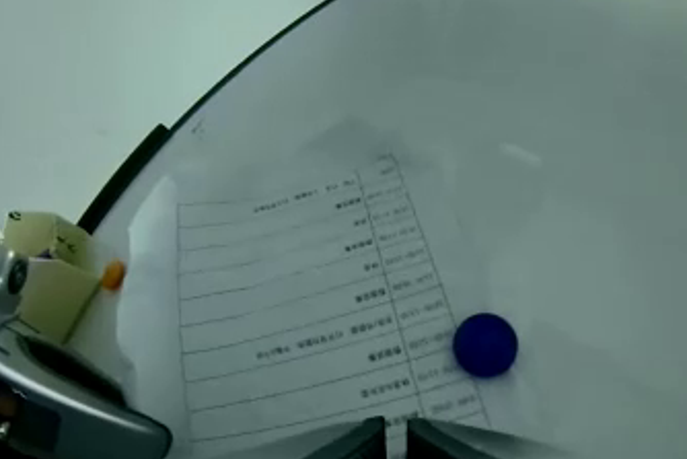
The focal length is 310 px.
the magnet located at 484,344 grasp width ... 1.1 inches
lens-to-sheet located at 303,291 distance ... 6.8 inches
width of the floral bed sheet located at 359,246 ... not found
